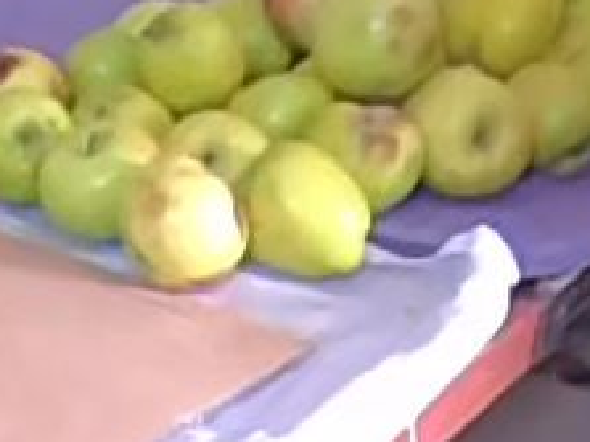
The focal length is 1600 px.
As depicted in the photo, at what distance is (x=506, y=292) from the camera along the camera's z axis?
0.76m

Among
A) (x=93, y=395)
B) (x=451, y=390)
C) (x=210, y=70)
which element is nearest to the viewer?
(x=93, y=395)

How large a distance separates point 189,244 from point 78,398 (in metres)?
0.11

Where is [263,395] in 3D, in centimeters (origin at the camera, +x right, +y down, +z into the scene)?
(-1.3, 7.1, 65.2)

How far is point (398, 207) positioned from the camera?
80.5cm

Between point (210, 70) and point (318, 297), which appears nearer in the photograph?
point (318, 297)

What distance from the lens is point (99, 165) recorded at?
2.523 ft

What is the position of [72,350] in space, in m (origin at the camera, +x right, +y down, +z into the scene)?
(-0.093, 0.055, 0.667)

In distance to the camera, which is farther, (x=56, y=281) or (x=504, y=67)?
(x=504, y=67)

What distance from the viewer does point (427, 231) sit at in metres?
0.80

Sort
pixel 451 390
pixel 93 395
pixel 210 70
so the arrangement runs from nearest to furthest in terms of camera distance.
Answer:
pixel 93 395, pixel 451 390, pixel 210 70

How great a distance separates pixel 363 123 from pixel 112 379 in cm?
21.8

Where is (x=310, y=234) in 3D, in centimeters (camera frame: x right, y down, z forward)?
(0.7, 0.6, 76.3)

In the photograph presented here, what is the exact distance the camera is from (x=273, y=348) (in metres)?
0.70

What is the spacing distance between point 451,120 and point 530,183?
66 mm

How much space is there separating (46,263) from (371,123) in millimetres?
180

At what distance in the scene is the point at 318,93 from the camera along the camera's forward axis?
2.721 ft

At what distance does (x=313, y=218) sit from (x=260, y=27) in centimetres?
19.6

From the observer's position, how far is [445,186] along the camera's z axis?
821mm

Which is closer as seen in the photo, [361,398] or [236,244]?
[361,398]

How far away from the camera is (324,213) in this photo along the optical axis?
764mm

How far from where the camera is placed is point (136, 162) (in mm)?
768

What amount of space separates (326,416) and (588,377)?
0.55 metres
